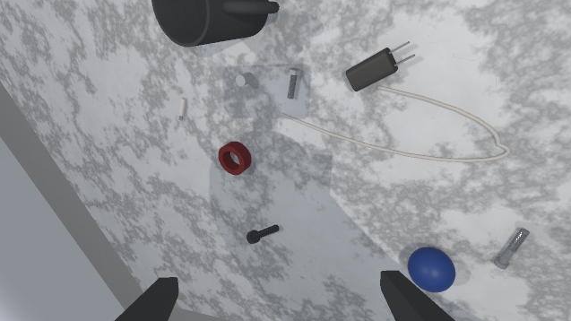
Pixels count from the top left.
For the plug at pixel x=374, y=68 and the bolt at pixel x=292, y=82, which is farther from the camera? It would be the bolt.
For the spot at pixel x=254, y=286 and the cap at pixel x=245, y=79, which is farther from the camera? It would be the spot at pixel x=254, y=286.
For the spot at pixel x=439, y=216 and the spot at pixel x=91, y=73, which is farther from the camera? It would be the spot at pixel x=91, y=73.
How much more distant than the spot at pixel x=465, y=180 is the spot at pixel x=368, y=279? It's 129 millimeters deeper.
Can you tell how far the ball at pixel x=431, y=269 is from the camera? The depth is 313 millimeters.
